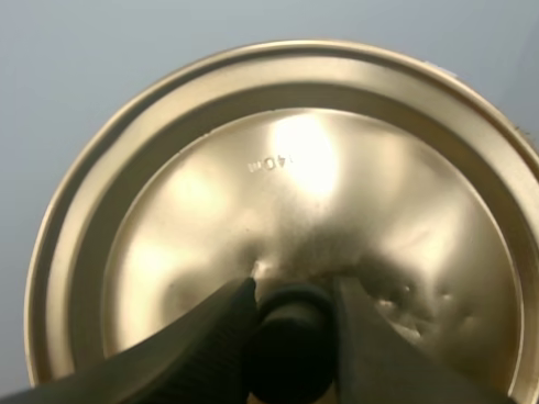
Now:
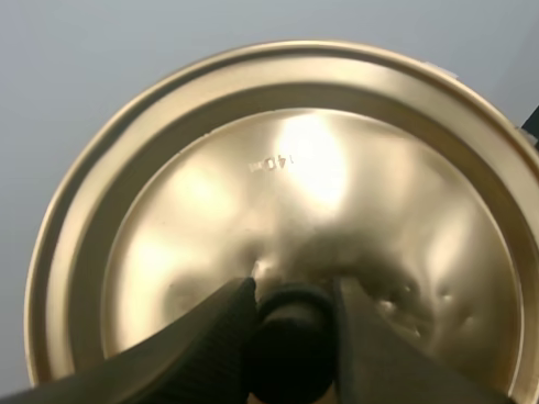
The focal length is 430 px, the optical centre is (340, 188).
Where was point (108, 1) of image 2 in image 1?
[134, 43]
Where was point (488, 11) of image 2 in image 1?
[485, 33]
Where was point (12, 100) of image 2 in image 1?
[50, 134]
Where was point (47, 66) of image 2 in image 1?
[81, 103]
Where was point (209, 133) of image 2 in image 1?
moved
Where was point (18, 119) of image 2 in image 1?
[55, 151]
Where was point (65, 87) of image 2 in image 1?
[96, 121]
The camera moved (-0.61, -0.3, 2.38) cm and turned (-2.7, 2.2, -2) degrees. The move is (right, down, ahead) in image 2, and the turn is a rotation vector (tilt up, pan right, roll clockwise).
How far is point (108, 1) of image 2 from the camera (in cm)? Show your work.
Same point in image 1: (134, 43)
Lens distortion: small
Corrected for the turn = (134, 43) rotated by (2.7, -2.2, 2) degrees = (115, 9)
Disparity in y = 9 - 1 = 8 px, too small to triangulate
Estimated depth ≈ 33.4 cm
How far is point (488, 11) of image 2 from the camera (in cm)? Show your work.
Same point in image 1: (485, 33)
Lens distortion: small
Corrected for the turn = (485, 33) rotated by (2.7, -2.2, 2) degrees = (475, 17)
Disparity in x = 475 - 488 = -13 px
Pixels from centre = 475 - 340 = 135 px
Depth = (focal length × move right - pixels from centre × move ahead) / disparity = (430 × (-0.61) - 135 × 2.38) / (-13) = (-262.3 - 321.3) / (-13) = -583.6 / (-13) = 44.9 cm
